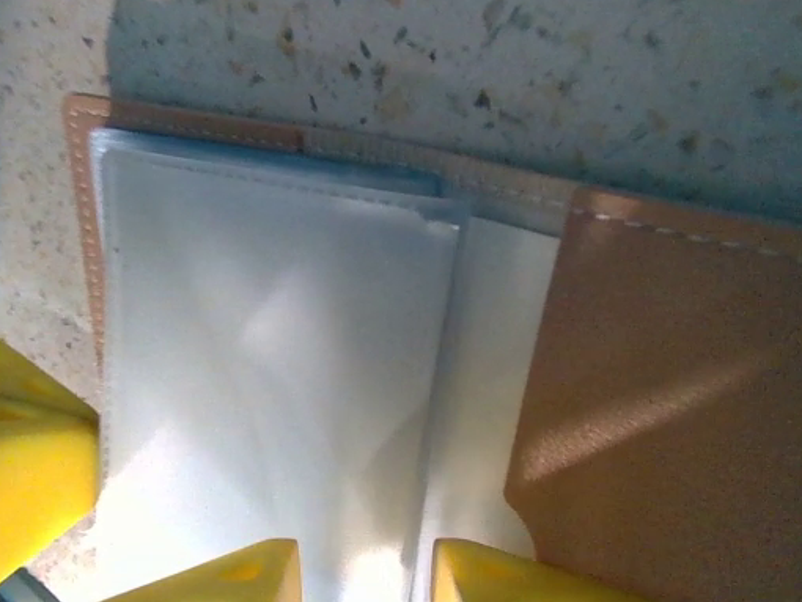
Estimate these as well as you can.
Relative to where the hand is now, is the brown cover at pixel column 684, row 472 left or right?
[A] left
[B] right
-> B
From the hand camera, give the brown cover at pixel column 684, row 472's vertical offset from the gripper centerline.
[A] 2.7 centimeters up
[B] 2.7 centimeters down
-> A
